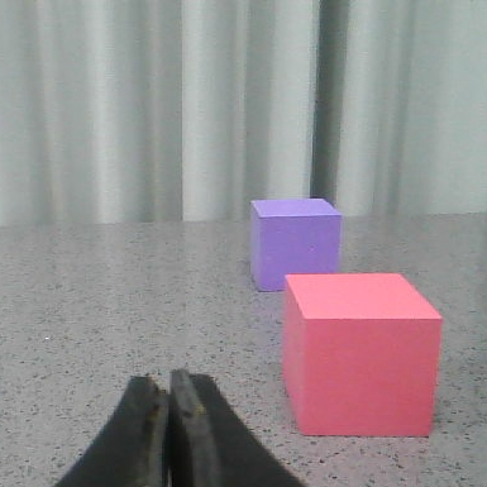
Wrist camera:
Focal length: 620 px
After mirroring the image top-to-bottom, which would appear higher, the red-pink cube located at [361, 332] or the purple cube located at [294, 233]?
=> the red-pink cube
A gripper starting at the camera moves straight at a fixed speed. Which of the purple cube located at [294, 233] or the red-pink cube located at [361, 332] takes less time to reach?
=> the red-pink cube
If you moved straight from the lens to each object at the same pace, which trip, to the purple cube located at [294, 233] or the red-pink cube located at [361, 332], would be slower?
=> the purple cube
